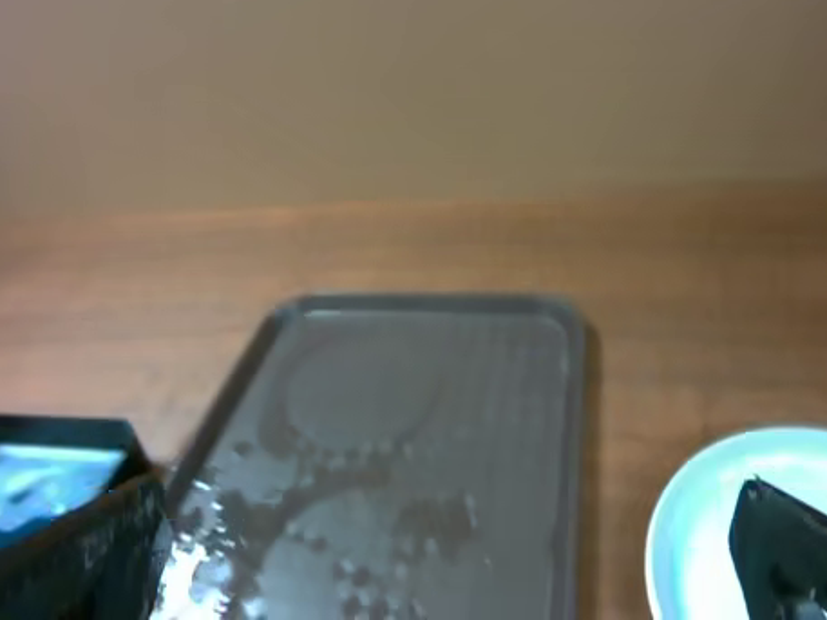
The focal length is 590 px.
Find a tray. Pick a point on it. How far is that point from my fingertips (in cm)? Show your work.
Where the fingertips would meet: at (449, 508), depth ≈ 9.5 cm
Tray: at (373, 487), depth ≈ 41.2 cm
Forward = object depth − fingertip depth = 41.2 − 9.5 = 31.7 cm
Right of the fingertips ≈ -5.4 cm
Down from the fingertips ≈ 10.2 cm
Distance = √(forward² + right² + down²) = √(31.7² + (-5.4)² + 10.2²) = 33.7 cm
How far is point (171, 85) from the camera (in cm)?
64.6
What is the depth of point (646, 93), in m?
0.572
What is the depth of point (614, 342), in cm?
47.8
